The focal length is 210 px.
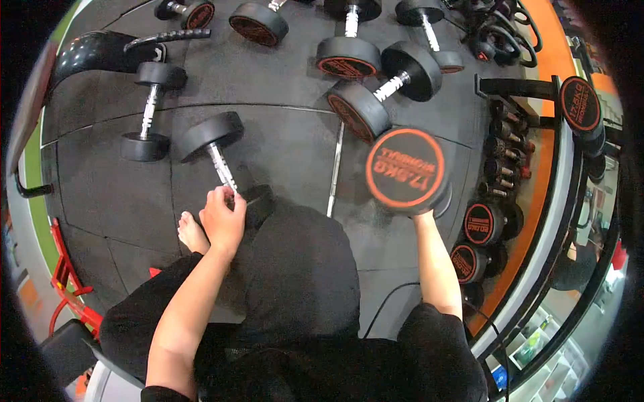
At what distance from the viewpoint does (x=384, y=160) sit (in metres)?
0.38

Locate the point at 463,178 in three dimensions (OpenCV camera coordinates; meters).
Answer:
(0.541, -0.090, 0.632)

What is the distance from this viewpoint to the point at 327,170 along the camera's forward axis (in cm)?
56.0

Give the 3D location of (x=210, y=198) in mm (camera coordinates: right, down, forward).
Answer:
(-234, -9, 401)

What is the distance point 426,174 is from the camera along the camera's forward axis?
1.057 feet

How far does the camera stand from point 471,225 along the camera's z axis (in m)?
0.65

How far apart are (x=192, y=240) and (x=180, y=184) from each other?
0.18 m

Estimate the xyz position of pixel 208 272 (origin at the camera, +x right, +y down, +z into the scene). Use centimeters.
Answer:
(-19.5, 12.4, 30.9)

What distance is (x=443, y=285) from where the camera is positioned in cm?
34.4

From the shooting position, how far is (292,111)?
518 mm

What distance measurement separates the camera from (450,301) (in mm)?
315

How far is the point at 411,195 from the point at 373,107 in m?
0.18

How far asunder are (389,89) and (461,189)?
488mm

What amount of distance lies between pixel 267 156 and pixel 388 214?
0.41 m

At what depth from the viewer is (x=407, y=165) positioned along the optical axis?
1.144ft

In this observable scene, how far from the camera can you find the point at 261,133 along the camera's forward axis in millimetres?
525
